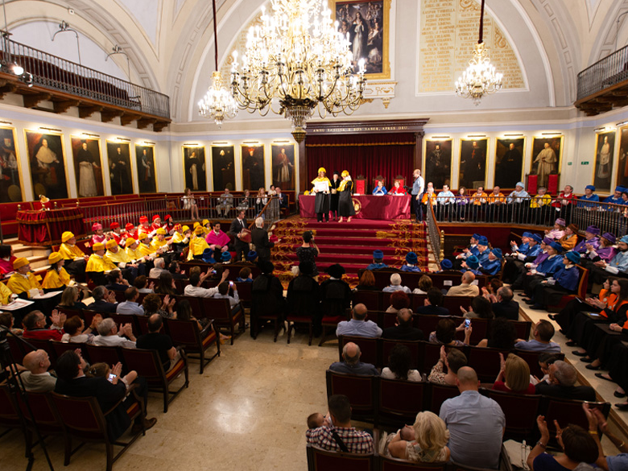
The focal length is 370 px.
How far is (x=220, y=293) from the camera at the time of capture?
591cm

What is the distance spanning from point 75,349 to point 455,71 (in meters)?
15.8

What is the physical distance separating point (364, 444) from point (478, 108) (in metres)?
15.3

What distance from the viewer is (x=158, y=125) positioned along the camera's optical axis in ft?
55.9

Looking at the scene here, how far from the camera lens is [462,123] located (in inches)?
592

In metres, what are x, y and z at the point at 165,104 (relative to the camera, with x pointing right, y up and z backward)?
(-6.90, 6.09, -16.93)

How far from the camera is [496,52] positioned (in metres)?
14.6

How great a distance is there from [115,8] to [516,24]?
15.4 m

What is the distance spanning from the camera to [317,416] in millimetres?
2781

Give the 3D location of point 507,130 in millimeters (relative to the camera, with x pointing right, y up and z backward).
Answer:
(7816, 4228, -14873)

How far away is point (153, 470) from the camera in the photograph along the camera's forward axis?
3.44 m

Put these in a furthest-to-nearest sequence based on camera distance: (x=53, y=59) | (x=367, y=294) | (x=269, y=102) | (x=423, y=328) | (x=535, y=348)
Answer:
1. (x=53, y=59)
2. (x=269, y=102)
3. (x=367, y=294)
4. (x=423, y=328)
5. (x=535, y=348)

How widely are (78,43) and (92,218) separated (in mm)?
7266

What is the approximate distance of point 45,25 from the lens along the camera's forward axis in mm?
12486

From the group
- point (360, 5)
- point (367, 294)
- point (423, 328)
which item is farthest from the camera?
point (360, 5)

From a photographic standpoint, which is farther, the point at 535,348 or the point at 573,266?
the point at 573,266

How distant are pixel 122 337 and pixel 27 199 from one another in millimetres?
10031

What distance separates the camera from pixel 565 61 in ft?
46.2

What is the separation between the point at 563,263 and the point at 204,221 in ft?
29.3

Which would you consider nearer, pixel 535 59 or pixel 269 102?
pixel 269 102

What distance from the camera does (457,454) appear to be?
2744mm

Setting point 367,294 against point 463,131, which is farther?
point 463,131

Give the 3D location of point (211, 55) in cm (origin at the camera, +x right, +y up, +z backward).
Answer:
(-471, 823, -1675)
